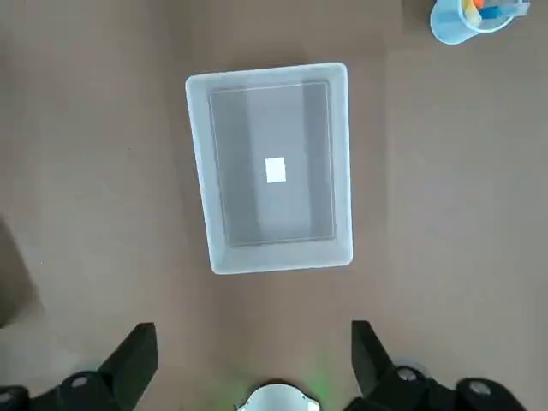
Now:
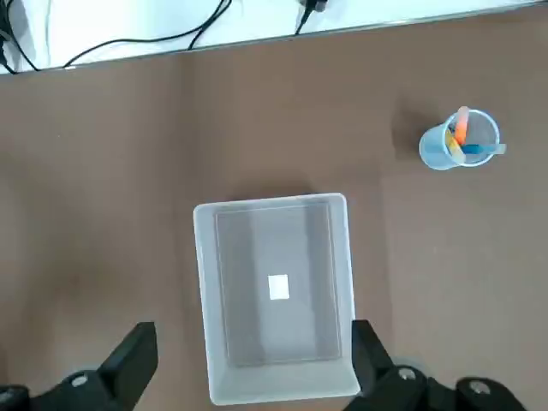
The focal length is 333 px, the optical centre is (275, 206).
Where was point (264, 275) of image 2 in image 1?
[261, 158]
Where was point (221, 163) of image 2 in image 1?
[213, 36]
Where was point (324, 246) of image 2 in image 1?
[322, 128]
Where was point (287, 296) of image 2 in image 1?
[284, 179]
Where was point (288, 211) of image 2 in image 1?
[286, 90]
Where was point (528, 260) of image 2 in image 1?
[527, 144]
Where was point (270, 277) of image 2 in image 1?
[267, 161]
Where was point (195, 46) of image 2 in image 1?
out of view
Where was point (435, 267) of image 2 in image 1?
[433, 150]
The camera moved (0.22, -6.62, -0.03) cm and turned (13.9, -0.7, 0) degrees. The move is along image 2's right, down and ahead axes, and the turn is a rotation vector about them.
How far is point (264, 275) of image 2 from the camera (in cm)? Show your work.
Match in image 1: (261, 158)
Lens distortion: small
With the camera's turn undone = (261, 158) rotated by (-13.9, 0.7, 0) degrees = (265, 239)
Shift in y = 239 - 275 = -36 px
Pixels from centre = 239 - 206 = 33 px
Depth = (focal length * move down - pixels from centre * move ahead) / shift = (333 * (-6.62) - 33 * (-0.03)) / (-36) = (-2204.46 - (-0.99)) / (-36) = -2203.47 / (-36) = 61.2 cm
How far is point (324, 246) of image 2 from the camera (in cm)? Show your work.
Match in image 1: (322, 128)
Lens distortion: small
With the camera's turn undone = (322, 128) rotated by (-13.9, 0.7, 0) degrees = (325, 210)
Shift in y = 210 - 246 = -36 px
Pixels from centre = 210 - 206 = 4 px
Depth = (focal length * move down - pixels from centre * move ahead) / shift = (333 * (-6.62) - 4 * (-0.03)) / (-36) = (-2204.46 - (-0.12)) / (-36) = -2204.34 / (-36) = 61.2 cm
